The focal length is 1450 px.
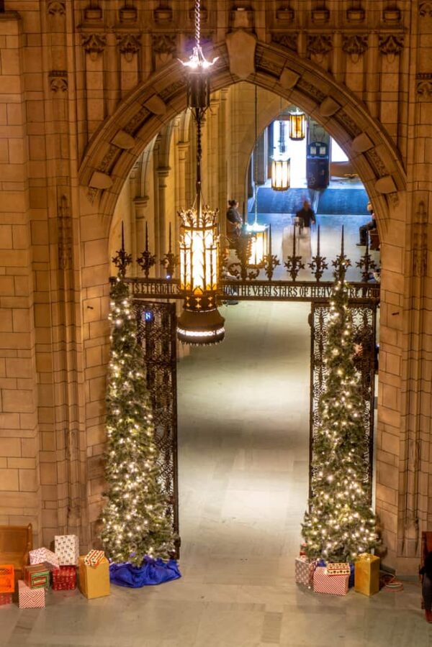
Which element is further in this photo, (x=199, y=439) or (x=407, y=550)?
(x=199, y=439)

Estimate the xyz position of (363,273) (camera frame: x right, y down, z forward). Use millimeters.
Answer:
(1963, -667, 19375)

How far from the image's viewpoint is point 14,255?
18.6 m

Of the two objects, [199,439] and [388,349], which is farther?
[199,439]

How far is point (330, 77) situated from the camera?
59.1 ft

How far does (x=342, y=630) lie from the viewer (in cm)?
1823

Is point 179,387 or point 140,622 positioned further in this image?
point 179,387

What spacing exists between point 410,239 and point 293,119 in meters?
22.6

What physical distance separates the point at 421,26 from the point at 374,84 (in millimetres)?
910

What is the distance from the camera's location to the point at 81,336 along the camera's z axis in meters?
19.0

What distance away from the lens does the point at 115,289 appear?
19.1 meters

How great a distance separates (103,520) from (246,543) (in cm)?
225

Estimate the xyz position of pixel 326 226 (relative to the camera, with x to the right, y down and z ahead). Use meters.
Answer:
(3.02, -2.65, 39.69)

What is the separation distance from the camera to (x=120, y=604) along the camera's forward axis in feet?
62.0

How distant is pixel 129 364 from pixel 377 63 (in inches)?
197

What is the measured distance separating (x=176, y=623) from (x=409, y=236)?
5.72m

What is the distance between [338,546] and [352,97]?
589 cm

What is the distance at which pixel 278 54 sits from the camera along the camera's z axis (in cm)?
1809

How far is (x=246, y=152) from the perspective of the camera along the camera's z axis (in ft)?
119

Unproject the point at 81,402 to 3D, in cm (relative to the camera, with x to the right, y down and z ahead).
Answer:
(-178, 105, 1922)

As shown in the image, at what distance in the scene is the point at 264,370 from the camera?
27.6m
